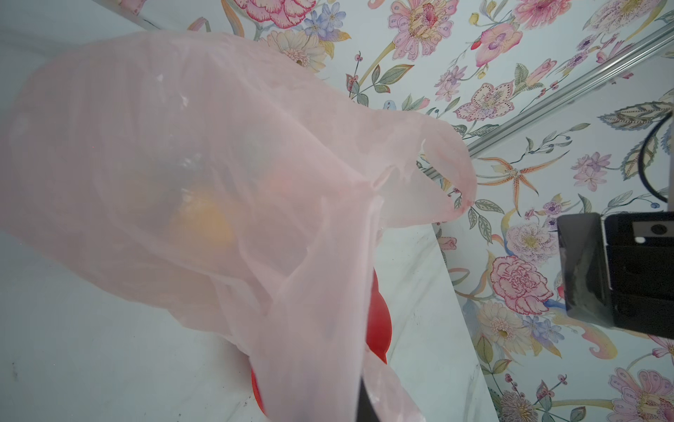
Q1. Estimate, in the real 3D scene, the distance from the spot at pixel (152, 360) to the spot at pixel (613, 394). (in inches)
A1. 35.1 in

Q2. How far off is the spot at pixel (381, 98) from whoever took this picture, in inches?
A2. 24.7 in

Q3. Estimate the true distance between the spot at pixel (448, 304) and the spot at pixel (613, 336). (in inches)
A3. 13.6 in

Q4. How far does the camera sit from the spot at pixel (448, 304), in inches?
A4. 26.3 in

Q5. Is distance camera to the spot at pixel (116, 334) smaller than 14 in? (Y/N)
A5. Y

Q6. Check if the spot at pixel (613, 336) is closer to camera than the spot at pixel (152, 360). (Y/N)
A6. N

